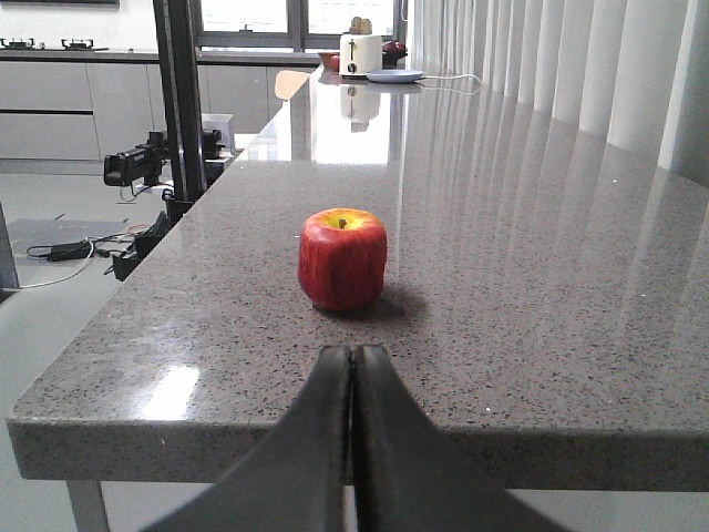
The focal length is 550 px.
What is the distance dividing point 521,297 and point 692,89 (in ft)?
1.774

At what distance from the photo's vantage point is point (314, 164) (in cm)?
84.0

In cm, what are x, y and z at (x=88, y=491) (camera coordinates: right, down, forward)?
(-15.1, 13.7, 30.6)

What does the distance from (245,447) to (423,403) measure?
98 millimetres

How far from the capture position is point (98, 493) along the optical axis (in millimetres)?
307

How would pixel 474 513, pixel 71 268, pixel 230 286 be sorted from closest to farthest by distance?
pixel 474 513, pixel 230 286, pixel 71 268

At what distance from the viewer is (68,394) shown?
30.4cm

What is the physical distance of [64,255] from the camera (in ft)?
8.823

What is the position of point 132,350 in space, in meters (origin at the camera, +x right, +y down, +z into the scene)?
(-0.142, 0.066, 0.344)

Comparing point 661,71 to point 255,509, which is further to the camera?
point 661,71

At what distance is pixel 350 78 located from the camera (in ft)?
7.461

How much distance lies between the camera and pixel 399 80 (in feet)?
6.824

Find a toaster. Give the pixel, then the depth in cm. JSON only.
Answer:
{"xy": [362, 52], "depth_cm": 222.9}

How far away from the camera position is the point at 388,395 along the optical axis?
0.309ft

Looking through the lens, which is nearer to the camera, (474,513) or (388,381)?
(474,513)

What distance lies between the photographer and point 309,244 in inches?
14.66

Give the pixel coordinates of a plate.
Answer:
[396,75]

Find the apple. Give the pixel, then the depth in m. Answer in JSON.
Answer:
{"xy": [341, 258], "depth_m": 0.364}

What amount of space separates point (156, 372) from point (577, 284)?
1.059 ft

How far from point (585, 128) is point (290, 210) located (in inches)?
29.71
